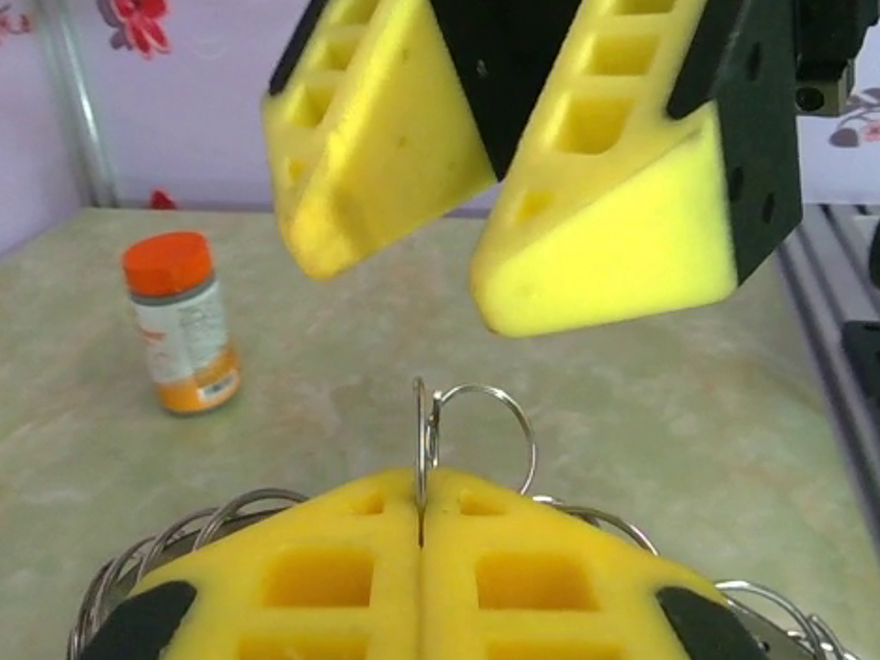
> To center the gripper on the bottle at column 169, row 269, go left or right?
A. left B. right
A.
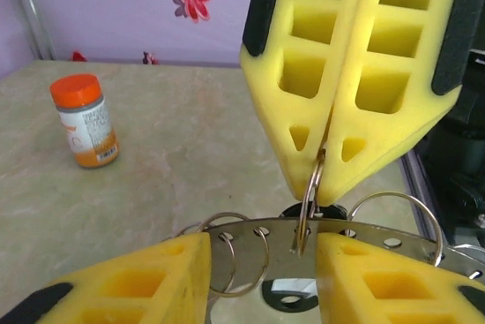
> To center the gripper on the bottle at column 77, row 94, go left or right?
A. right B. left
B.
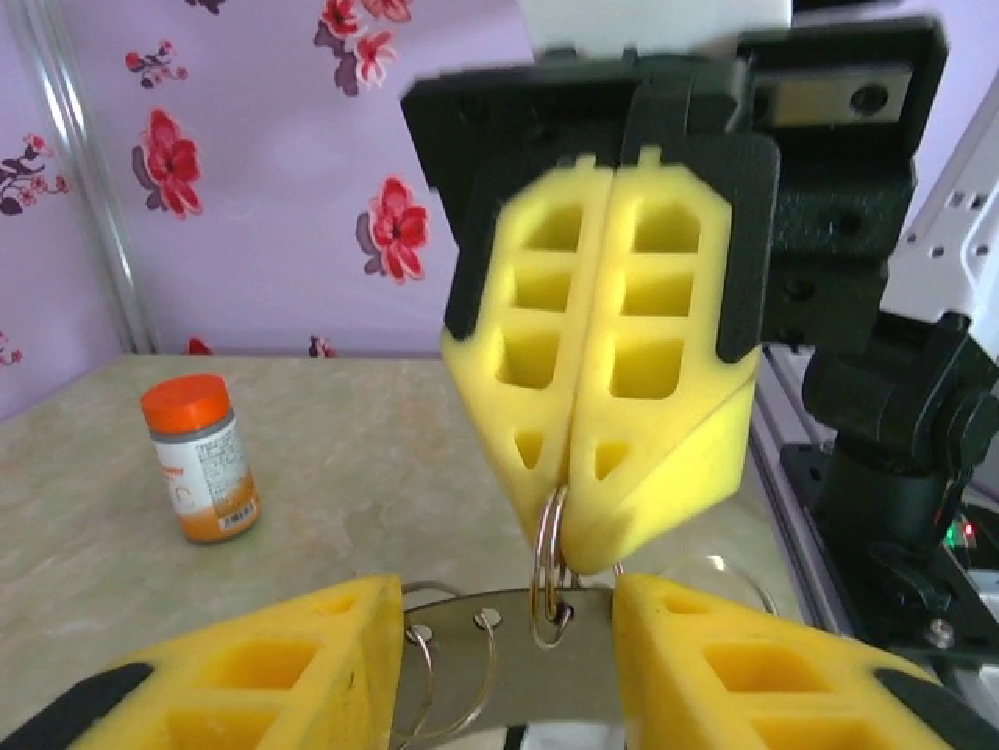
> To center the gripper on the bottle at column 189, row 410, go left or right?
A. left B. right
A.
